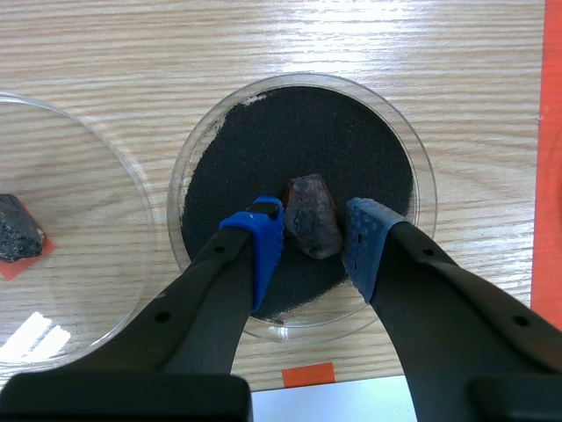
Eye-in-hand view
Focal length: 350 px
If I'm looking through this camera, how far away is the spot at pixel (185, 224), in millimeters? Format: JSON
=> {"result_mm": 122}
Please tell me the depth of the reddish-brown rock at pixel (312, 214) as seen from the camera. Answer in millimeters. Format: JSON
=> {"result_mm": 137}
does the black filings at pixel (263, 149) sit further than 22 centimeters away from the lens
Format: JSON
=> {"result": false}
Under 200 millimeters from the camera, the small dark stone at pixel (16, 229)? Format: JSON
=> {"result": true}
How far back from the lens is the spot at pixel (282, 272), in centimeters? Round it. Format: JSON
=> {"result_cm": 13}
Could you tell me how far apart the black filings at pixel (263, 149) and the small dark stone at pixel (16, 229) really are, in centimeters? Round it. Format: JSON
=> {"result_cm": 8}
